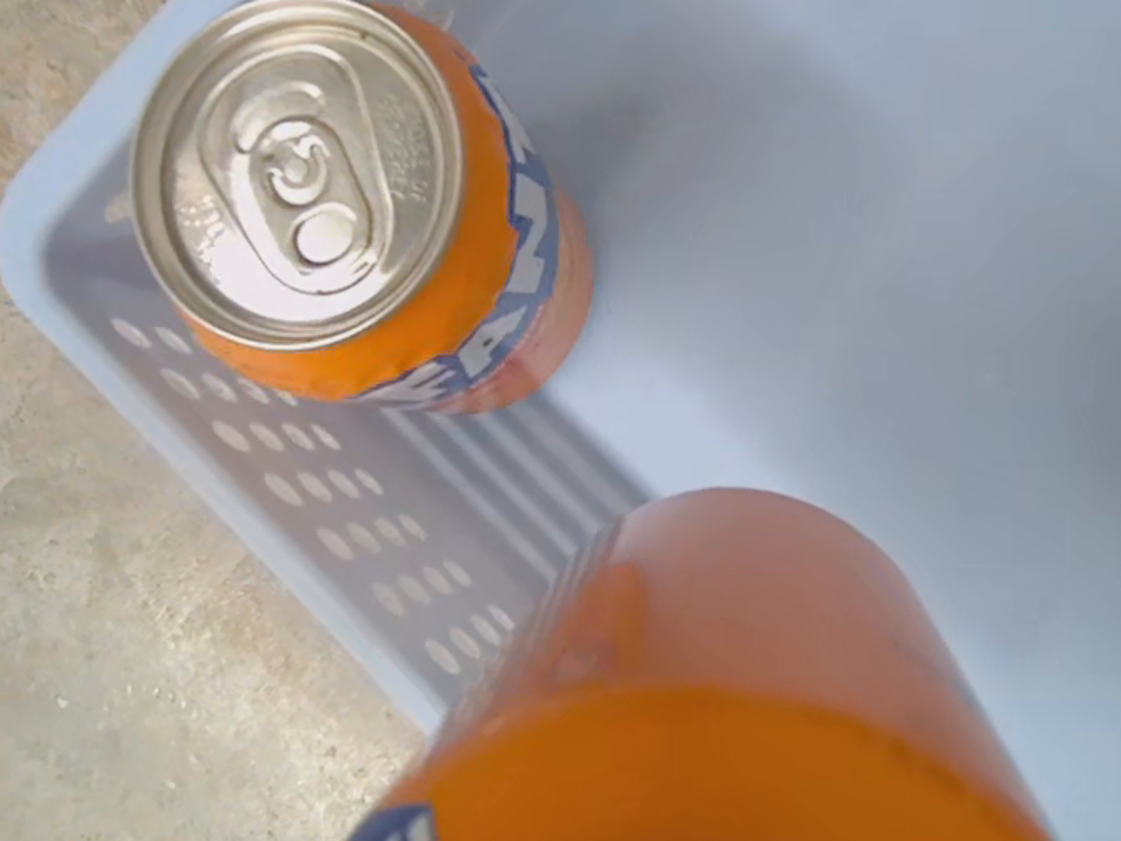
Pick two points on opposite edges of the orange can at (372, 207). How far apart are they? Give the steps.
Real size ≈ 6.0 cm
Edge pixels: (190, 327), (511, 116)
Size in the image = √((511 - 190)² + (327 - 116)²) = 384 px
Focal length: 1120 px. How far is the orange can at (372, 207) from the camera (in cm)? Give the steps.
Depth = focal length × real size / size in the image = 1120 × 6.0 / 384 = 17.5 cm
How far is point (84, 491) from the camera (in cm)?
29.8
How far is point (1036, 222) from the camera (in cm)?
28.7
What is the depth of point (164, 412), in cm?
21.3
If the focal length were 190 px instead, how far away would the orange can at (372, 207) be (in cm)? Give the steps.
Depth = focal length × real size / size in the image = 190 × 6.0 / 384 = 3.0 cm
